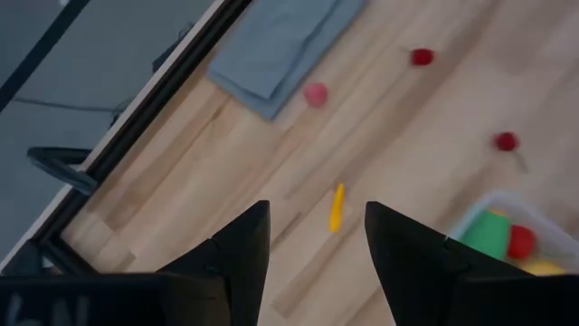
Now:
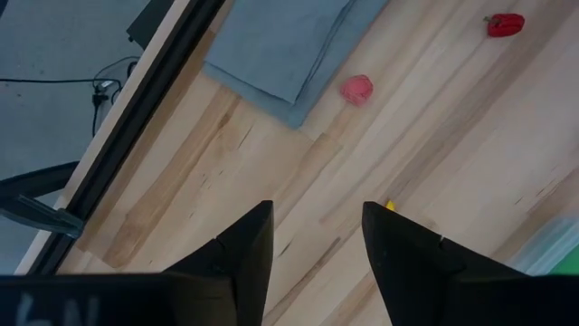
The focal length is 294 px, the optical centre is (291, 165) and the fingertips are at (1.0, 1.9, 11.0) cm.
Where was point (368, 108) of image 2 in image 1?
[326, 109]
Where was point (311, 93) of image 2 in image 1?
[283, 93]
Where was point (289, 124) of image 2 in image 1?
[265, 117]
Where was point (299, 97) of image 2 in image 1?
[274, 96]
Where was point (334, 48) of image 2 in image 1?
[303, 61]
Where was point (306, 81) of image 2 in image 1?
[279, 83]
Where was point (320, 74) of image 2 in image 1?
[291, 80]
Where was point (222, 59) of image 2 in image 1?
[221, 67]
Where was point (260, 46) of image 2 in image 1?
[248, 60]
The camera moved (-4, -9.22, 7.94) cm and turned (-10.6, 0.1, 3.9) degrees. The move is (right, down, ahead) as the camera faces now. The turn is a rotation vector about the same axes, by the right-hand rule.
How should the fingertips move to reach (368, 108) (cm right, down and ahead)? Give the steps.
Match in image 1: (326, 109)
Lens distortion: small
Without the rotation = (326, 109) rotated by (10.6, -0.1, -3.9) degrees = (321, 48)
Disparity in y = 48 - 108 = -60 px
Pixels from centre = 48 - 165 = -117 px
Depth = (focal length * move down - pixels from centre * move ahead) / disparity = (294 * (-9.22) - (-117) * 7.94) / (-60) = (-2710.68 - (-928.98)) / (-60) = -1781.7 / (-60) = 29.7 cm
Right of the camera = (x - centre x) * depth / focal length = (368 - 291) * 29.7 / 294 = 7.8 cm
Down from the camera = (y - centre y) * depth / focal length = (108 - 165) * 29.7 / 294 = -5.8 cm
From the fingertips = (right, down, depth) - fingertips = (7.8, -5.8, 29.7) - (1.0, 1.9, 11.0) = (6.8, -7.7, 18.7) cm
Between the fingers? no
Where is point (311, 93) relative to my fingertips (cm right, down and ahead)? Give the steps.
Match in image 1: (283, 93)
Lens distortion: small
Without the rotation = (283, 93) rotated by (10.6, -0.1, -3.9) degrees = (275, 33)
Disparity in y = 33 - 93 = -60 px
Pixels from centre = 33 - 165 = -132 px
Depth = (focal length * move down - pixels from centre * move ahead) / disparity = (294 * (-9.22) - (-132) * 7.94) / (-60) = (-2710.68 - (-1048.08)) / (-60) = -1662.6 / (-60) = 27.7 cm
Right of the camera = (x - centre x) * depth / focal length = (311 - 291) * 27.7 / 294 = 1.9 cm
Down from the camera = (y - centre y) * depth / focal length = (93 - 165) * 27.7 / 294 = -6.8 cm
From the fingertips = (right, down, depth) - fingertips = (1.9, -6.8, 27.7) - (1.0, 1.9, 11.0) = (0.9, -8.7, 16.7) cm
Between the fingers? no
